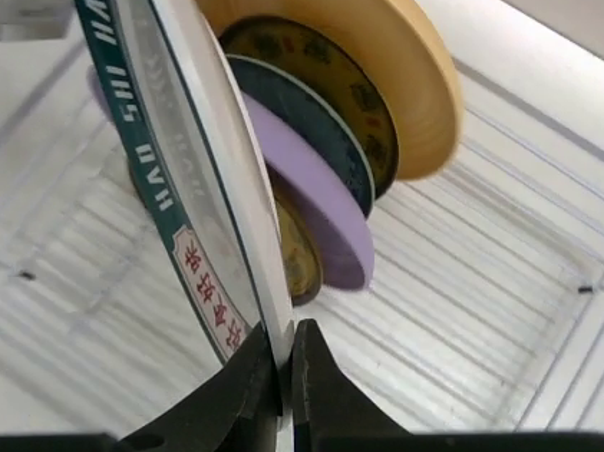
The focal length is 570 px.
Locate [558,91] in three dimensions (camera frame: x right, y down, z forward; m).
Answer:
(0.216, -0.113, 0.478)

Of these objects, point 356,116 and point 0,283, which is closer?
point 356,116

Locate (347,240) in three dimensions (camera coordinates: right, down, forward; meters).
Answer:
(0.022, 0.007, 0.274)

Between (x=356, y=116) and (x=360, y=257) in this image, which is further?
(x=356, y=116)

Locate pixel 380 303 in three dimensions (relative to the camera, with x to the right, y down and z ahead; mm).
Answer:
(60, 59, 428)

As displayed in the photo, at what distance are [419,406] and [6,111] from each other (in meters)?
0.40

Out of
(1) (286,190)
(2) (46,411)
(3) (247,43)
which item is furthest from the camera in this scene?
(2) (46,411)

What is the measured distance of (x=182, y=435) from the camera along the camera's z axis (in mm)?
74

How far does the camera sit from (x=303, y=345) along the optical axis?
11.9 centimetres

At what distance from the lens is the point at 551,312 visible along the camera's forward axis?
43.0 cm

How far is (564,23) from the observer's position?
48.8 cm

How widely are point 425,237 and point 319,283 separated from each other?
0.14 meters

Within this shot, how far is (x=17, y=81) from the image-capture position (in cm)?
46.8

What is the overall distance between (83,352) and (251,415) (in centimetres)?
36.9

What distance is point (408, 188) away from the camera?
1.483 ft

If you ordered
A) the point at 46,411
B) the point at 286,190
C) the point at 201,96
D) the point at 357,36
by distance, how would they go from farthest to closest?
the point at 46,411 > the point at 357,36 > the point at 286,190 > the point at 201,96

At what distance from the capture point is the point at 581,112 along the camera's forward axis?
474 millimetres

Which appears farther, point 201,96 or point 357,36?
point 357,36

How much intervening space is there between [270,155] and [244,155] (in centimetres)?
12.9

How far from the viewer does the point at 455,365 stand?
1.369 ft

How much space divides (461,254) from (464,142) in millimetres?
93

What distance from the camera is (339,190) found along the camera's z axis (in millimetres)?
269

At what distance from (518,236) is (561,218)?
3.9cm
